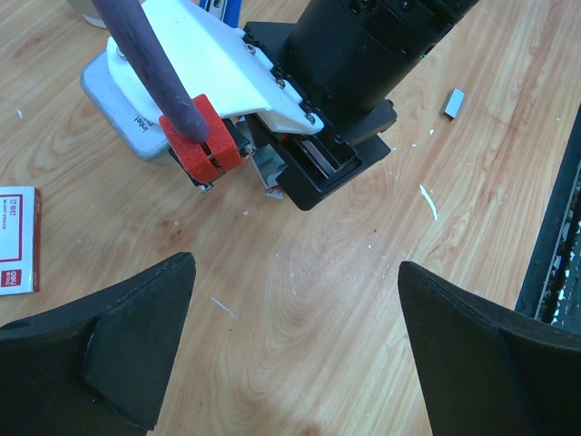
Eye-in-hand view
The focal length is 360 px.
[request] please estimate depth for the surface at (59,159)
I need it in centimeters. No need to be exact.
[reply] 25 cm or so.
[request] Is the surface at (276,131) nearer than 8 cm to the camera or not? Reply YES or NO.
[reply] NO
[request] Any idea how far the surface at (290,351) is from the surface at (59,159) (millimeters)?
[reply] I get 213 mm.
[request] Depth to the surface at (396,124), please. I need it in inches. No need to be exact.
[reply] The surface at (396,124) sits about 13 in away.
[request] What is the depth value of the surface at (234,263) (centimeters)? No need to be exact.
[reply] Somewhere near 26 cm.
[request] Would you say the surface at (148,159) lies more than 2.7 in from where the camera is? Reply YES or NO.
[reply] YES
